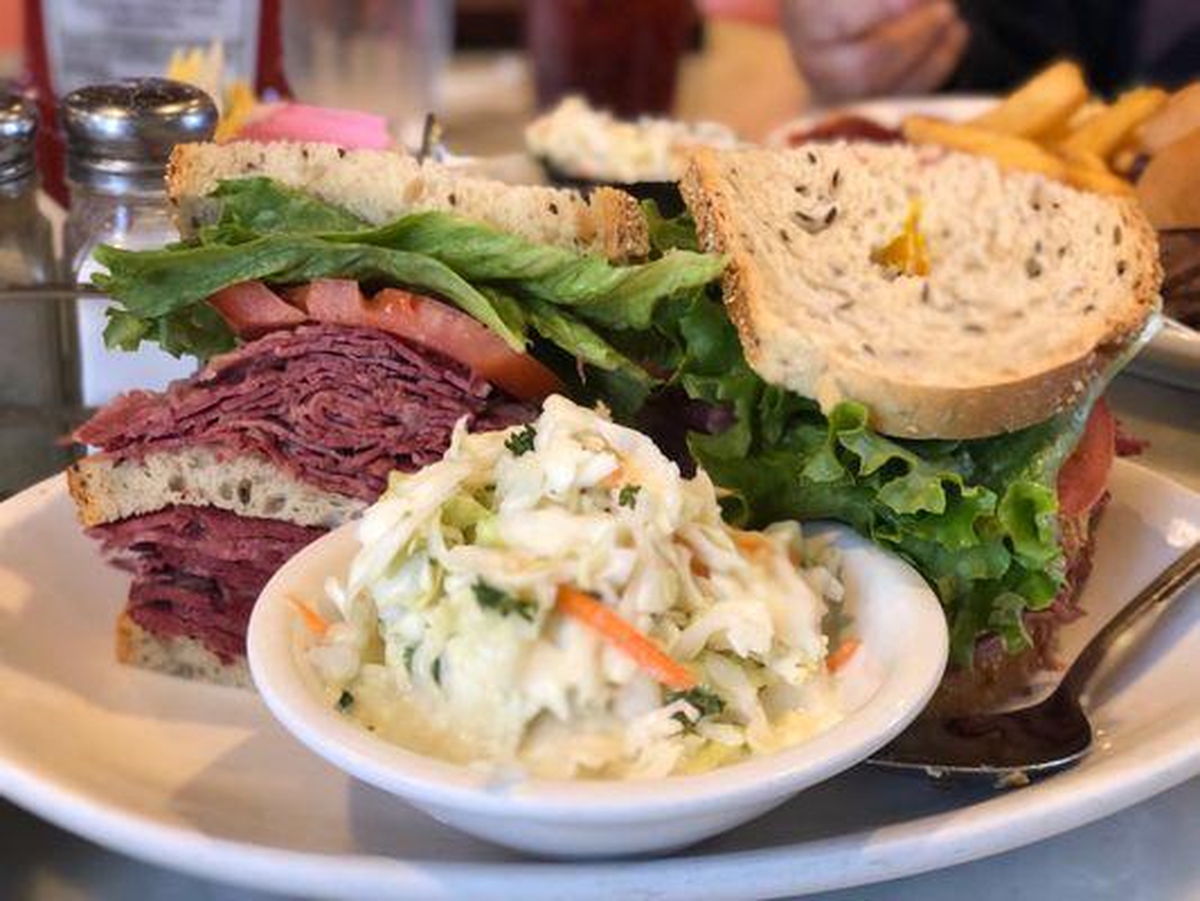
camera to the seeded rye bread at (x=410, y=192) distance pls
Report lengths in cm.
44.7 centimeters
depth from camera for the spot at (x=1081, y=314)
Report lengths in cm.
45.7 centimeters
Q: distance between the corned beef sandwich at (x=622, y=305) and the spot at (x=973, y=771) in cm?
10.8 centimeters
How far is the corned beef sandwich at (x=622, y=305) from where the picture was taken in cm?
43.2 centimeters
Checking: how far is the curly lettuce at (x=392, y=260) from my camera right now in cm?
42.8 centimeters
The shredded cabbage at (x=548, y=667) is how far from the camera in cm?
36.4 centimeters
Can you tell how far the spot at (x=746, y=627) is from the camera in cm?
37.9 centimeters
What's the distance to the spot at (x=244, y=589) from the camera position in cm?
45.3 centimeters
